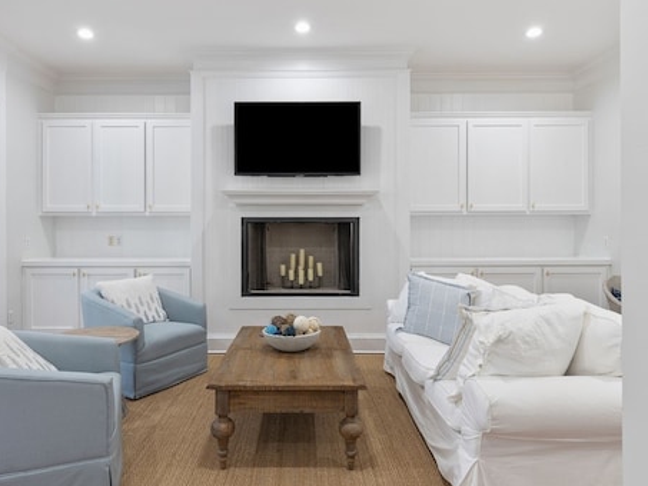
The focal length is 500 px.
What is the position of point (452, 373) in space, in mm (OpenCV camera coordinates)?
(596, 611, 2397)

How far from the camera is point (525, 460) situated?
6.39 ft

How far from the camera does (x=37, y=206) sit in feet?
16.1

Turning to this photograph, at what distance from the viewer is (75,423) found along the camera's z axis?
1.89m

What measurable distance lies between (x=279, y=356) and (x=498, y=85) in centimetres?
399

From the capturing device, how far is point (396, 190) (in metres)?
4.77

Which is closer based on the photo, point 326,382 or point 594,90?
point 326,382

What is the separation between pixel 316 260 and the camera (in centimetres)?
496

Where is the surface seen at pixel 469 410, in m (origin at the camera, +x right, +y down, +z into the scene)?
(0.56, 0.65, 2.00)

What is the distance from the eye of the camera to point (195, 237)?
15.2 feet

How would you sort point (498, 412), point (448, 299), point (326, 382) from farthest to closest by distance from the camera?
point (448, 299), point (326, 382), point (498, 412)

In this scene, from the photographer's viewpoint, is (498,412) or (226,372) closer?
(498,412)

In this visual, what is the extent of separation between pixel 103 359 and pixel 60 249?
10.7ft

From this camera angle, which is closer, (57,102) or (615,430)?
(615,430)

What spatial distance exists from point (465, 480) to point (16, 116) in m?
4.75

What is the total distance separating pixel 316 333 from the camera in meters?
3.01

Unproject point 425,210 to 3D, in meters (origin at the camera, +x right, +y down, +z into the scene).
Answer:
(1.00, -0.32, 5.06)

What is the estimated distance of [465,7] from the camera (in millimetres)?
3826

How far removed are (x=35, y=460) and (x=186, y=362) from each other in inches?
74.5

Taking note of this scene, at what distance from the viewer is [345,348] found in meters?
3.11

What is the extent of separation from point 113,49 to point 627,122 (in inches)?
186

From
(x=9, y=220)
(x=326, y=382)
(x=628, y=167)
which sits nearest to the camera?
(x=628, y=167)

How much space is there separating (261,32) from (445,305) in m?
2.68
